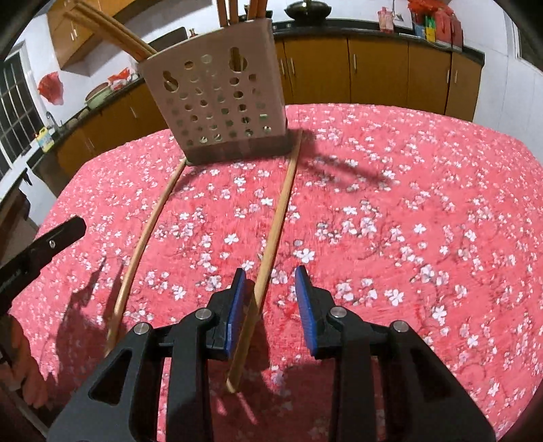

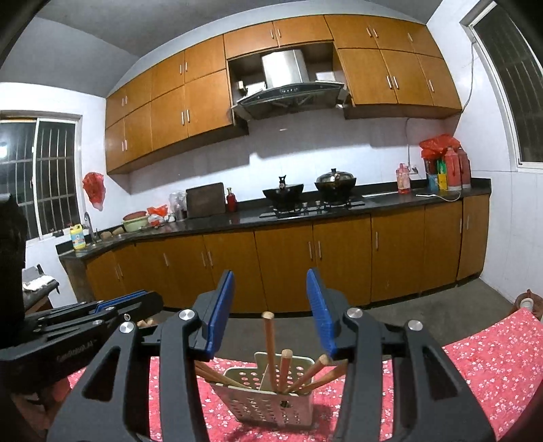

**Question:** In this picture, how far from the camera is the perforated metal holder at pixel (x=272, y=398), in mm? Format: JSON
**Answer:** {"value_mm": 182}

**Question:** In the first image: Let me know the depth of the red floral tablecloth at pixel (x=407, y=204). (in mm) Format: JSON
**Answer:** {"value_mm": 150}

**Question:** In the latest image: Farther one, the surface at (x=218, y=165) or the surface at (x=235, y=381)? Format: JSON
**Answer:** {"value": "surface at (x=218, y=165)"}

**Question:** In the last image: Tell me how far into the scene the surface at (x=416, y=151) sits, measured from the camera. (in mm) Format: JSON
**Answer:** {"value_mm": 1563}

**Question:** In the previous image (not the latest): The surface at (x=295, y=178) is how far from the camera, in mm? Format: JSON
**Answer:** {"value_mm": 193}

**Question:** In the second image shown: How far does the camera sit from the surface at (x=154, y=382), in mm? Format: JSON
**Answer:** {"value_mm": 303}

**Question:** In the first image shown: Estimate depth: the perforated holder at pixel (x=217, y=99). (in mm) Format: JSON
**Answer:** {"value_mm": 174}

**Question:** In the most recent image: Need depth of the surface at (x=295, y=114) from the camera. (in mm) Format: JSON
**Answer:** {"value_mm": 1730}

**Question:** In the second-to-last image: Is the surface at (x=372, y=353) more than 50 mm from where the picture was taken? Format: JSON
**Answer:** {"value": true}

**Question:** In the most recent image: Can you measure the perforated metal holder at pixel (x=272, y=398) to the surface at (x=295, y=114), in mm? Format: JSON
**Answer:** {"value_mm": 1960}

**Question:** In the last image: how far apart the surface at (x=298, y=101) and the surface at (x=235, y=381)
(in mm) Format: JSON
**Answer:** {"value_mm": 1722}

